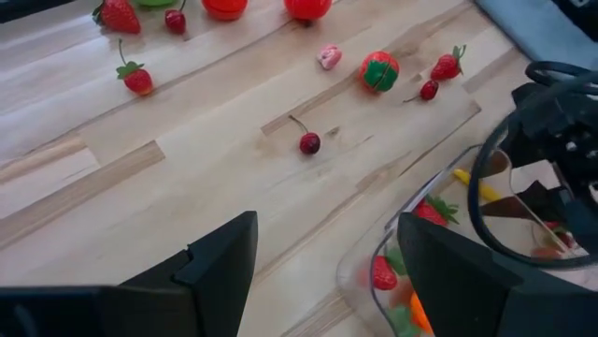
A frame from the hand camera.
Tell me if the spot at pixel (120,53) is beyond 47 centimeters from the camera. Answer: no
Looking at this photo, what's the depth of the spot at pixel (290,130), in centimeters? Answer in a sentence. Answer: The spot at pixel (290,130) lies at roughly 33.4 centimeters from the camera.
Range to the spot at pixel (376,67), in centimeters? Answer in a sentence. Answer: Seen from the camera, the spot at pixel (376,67) lies at a depth of 34.0 centimeters.
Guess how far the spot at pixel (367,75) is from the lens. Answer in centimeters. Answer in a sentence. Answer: In this image, the depth of the spot at pixel (367,75) is roughly 34.8 centimeters.
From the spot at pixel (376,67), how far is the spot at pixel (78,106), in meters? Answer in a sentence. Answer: The estimated distance from the spot at pixel (78,106) to the spot at pixel (376,67) is 0.311 meters.
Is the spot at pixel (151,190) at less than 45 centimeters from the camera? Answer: yes
